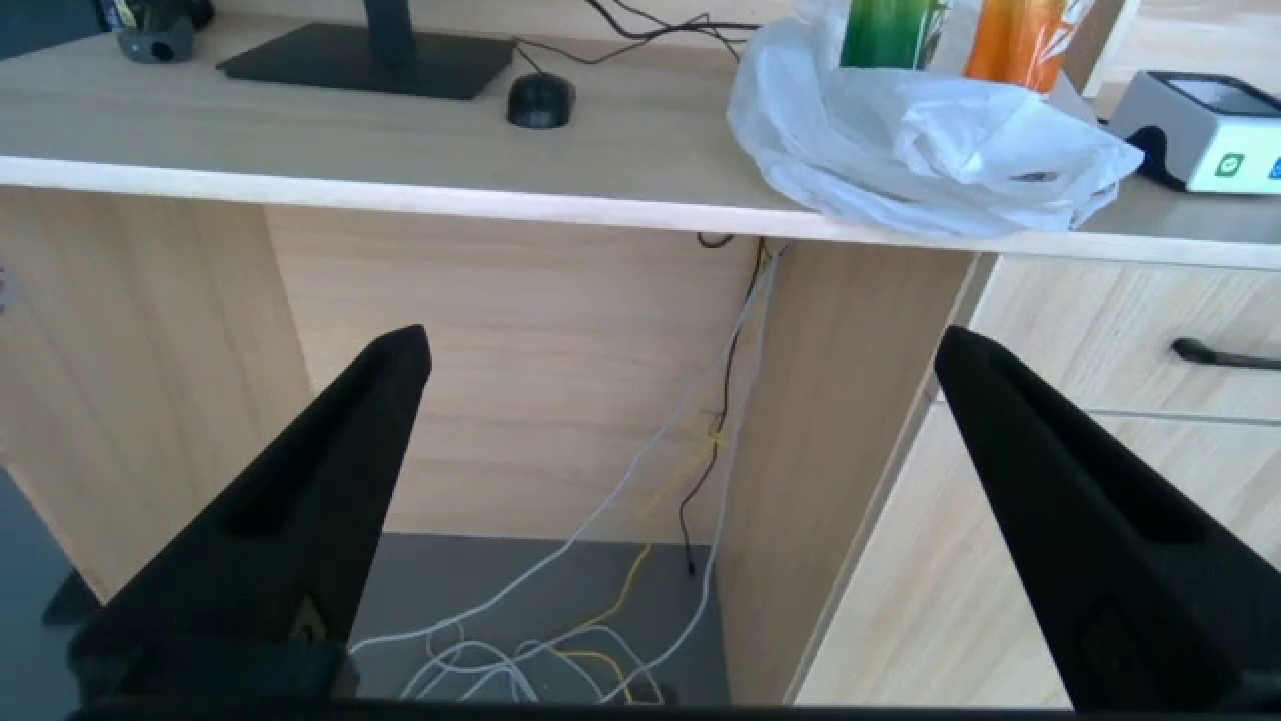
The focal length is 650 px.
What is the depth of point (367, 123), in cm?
46.5
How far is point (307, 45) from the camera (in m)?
0.602
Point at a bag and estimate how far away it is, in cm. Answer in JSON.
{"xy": [917, 151], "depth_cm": 32.7}
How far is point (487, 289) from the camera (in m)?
0.925
